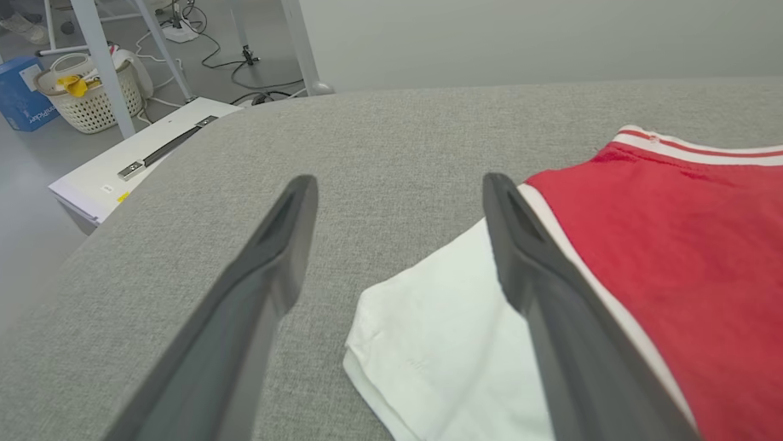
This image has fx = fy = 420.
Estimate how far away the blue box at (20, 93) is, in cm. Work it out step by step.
Real size: about 19.4 cm
Opposite edges: (5, 62), (37, 127)
Apparent size = sqrt((37 - 5)^2 + (127 - 62)^2) = 72 px
Distance from the camera = focal length * real size / apparent size = 420 * 19.4 / 72 = 113.2 cm
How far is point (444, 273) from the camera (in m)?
0.20
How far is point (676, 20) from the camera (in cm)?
48.2
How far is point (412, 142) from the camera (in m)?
0.29
